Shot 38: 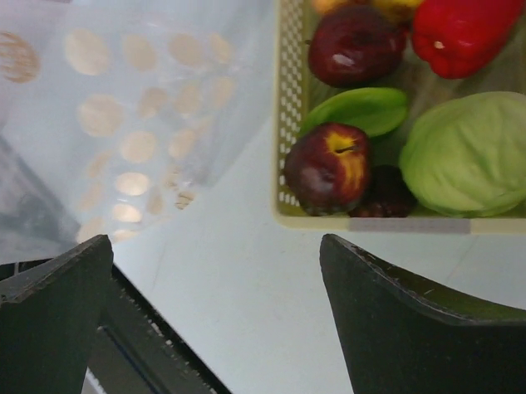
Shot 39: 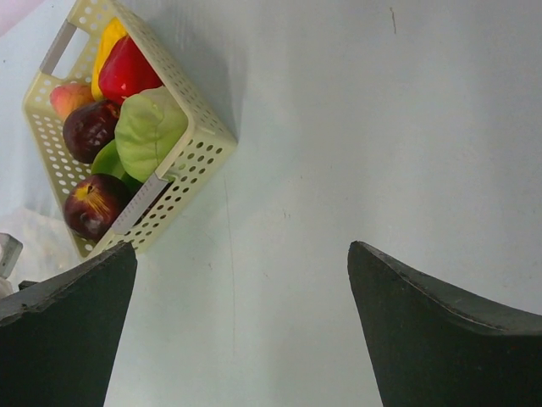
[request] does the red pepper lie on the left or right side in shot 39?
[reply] left
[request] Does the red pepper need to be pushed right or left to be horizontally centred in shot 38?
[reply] left
